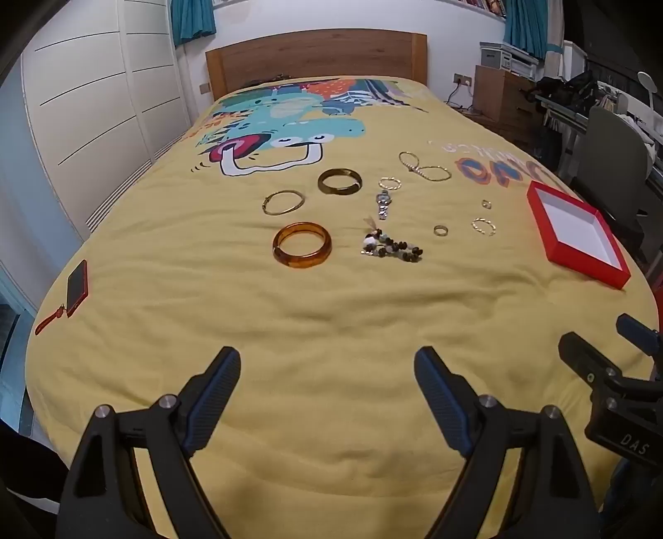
what depth is the surface at (453, 108) at
(in mm)
Answer:
1418 mm
Give me the depth of the surface at (434, 207). (in mm)
Answer:
355 mm
Quick one: depth of the surface at (433, 164), in mm?
Answer:
452 mm
Depth reading at the surface at (398, 289), in mm?
Answer:
266 mm
Estimate depth: the surface at (112, 272). (in mm)
Answer:
341 mm
How far away from the viewer does the surface at (325, 321) sit, in mm?
Answer:
256 mm
